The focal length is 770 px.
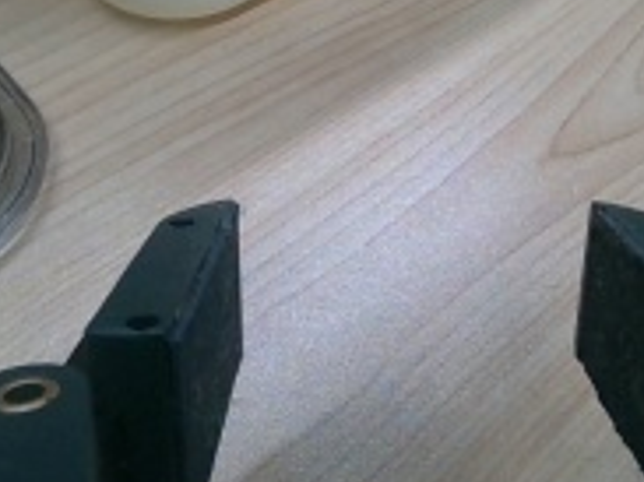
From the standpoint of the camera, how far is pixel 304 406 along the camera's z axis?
0.126m

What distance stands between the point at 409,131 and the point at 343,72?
23 millimetres

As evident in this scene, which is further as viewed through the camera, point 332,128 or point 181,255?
point 332,128

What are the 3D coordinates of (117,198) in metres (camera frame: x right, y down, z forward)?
(-0.040, -0.008, 0.150)

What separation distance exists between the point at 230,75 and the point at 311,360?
0.238 ft

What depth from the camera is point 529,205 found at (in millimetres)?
151

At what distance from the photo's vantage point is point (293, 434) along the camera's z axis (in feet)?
0.402

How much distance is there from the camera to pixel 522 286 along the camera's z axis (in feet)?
0.458

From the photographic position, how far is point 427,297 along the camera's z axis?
5.43 inches

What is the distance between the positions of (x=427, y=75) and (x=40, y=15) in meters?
0.093

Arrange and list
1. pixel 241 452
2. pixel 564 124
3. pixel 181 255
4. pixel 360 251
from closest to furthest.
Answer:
pixel 181 255, pixel 241 452, pixel 360 251, pixel 564 124

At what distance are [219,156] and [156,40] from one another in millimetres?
40

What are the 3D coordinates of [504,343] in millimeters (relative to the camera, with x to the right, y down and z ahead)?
(32, 18, 133)

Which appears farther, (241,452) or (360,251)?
(360,251)

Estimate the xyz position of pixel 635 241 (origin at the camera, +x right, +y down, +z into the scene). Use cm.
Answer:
(3.6, 0.0, 8.6)

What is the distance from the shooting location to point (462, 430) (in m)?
0.123

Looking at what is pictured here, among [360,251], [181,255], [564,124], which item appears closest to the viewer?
[181,255]

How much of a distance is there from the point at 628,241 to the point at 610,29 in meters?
0.116

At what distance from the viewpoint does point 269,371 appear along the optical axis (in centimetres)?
12.9

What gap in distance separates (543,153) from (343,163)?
42 mm

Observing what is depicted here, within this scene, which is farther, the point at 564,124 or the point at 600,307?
the point at 564,124

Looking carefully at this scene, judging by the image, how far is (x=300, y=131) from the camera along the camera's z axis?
0.161 metres

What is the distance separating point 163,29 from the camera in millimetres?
179
